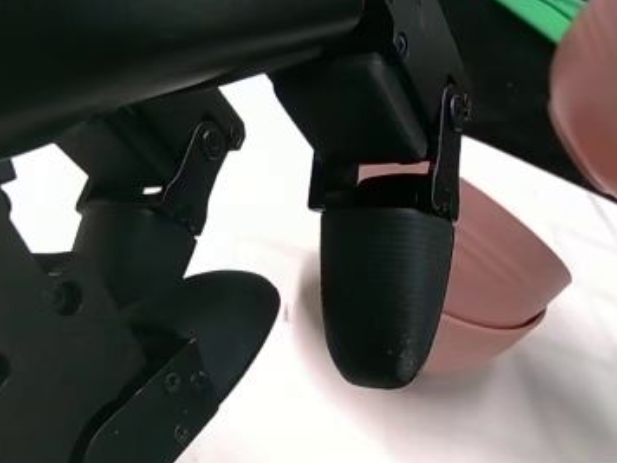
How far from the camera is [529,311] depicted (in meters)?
0.307

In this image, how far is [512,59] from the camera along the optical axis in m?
0.953

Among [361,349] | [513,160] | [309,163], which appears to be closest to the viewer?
[361,349]

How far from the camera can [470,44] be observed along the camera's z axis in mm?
938

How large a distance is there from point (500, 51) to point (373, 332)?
898mm

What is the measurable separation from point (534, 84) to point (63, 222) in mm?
818

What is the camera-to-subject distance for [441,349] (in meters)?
0.300

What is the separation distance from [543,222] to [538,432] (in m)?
0.272

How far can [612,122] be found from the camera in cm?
30.2

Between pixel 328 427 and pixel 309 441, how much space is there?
0.043 ft

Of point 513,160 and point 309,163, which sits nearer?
point 309,163

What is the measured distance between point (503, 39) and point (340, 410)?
0.773 meters

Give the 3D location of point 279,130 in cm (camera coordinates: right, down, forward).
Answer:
(-2.0, -7.2, 49.5)

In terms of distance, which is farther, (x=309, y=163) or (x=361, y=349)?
(x=309, y=163)

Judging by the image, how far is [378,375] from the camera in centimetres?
13.2

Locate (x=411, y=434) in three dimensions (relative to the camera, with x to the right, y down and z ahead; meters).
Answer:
(0.046, 0.089, 0.303)

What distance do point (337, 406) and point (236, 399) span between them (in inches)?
1.82

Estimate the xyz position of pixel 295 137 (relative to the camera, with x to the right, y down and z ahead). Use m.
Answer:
(-0.008, -0.068, 0.496)

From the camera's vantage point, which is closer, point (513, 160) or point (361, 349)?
point (361, 349)

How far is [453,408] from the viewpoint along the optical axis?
0.328 m

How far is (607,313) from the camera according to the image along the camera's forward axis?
0.487m

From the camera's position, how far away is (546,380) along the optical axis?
1.254 feet

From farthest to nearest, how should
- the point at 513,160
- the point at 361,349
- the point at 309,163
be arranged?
the point at 513,160 → the point at 309,163 → the point at 361,349
